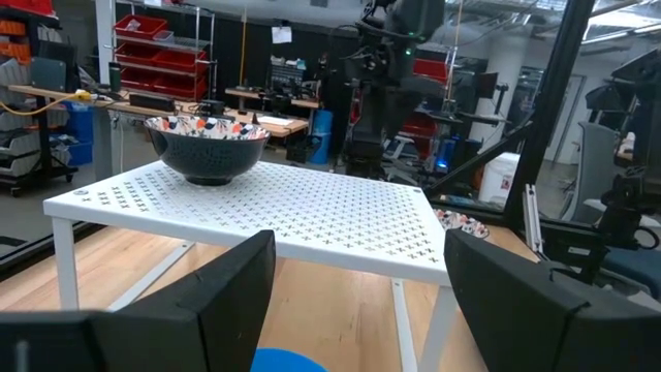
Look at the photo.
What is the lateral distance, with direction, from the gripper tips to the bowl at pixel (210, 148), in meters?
Left by 0.118 meters
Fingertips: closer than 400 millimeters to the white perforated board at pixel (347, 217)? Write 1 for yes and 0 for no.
1
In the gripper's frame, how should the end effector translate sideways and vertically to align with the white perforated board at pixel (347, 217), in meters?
Right by 0.002 meters; down by 0.071 meters
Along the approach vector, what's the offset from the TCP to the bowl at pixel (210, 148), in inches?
About 7.4 inches
